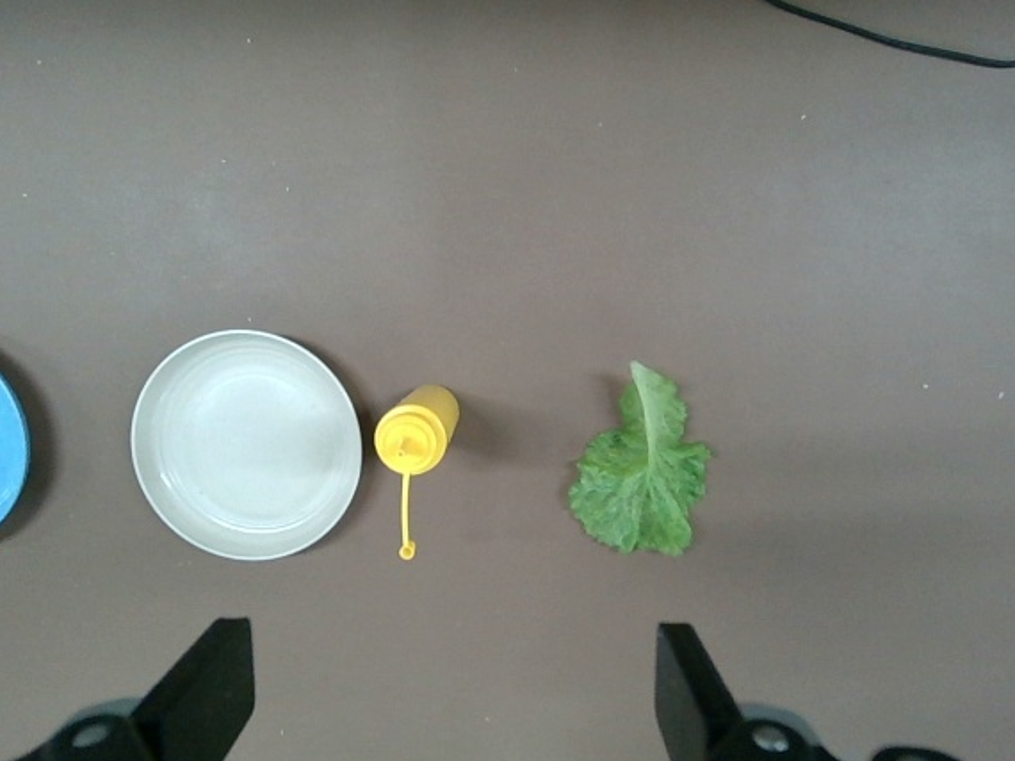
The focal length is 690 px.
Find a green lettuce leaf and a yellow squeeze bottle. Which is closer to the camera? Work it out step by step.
Green lettuce leaf: pixel (634, 492), depth ~ 58.3 cm
Yellow squeeze bottle: pixel (414, 433), depth ~ 44.6 cm
Comparison: 44.6 < 58.3
Closer: yellow squeeze bottle
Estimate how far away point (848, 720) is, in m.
0.62
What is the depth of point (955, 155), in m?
0.56
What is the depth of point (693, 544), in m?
0.61
